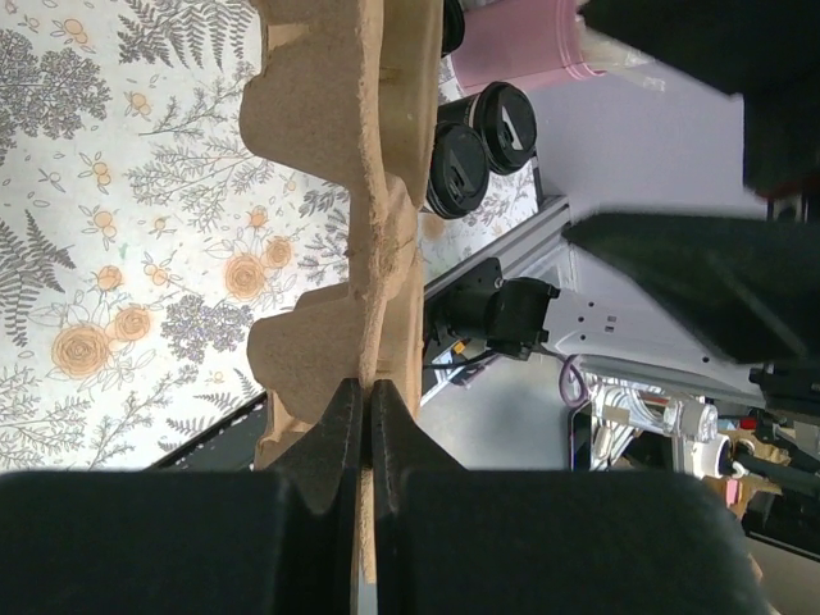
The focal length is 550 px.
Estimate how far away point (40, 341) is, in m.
0.389
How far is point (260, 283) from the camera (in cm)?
50.8
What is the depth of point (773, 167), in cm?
18.4
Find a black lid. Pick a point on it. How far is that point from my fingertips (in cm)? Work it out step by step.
Where the fingertips would meet: pixel (371, 383), depth ~ 14.9 cm
Black lid: pixel (458, 186), depth ~ 50.2 cm
Ahead = object depth - fingertip depth = 50.2 - 14.9 = 35.3 cm
Right of the fingertips ~ 7.4 cm
Down from the fingertips ~ -13.4 cm
Distance = sqrt(ahead**2 + right**2 + down**2) = sqrt(35.3**2 + 7.4**2 + (-13.4)**2) = 38.5 cm
